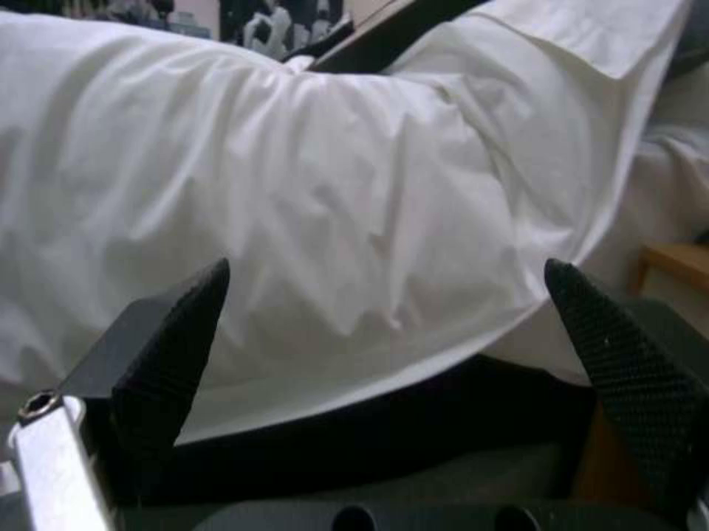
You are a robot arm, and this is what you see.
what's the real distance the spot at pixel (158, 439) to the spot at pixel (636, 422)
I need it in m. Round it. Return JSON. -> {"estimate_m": 0.11}
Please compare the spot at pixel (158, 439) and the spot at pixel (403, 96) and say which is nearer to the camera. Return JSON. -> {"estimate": "spot at pixel (158, 439)"}
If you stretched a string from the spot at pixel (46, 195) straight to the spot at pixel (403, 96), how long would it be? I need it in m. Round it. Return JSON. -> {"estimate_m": 0.28}
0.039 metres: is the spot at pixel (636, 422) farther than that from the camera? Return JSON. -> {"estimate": true}
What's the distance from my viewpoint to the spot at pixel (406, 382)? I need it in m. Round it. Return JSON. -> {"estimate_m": 0.32}
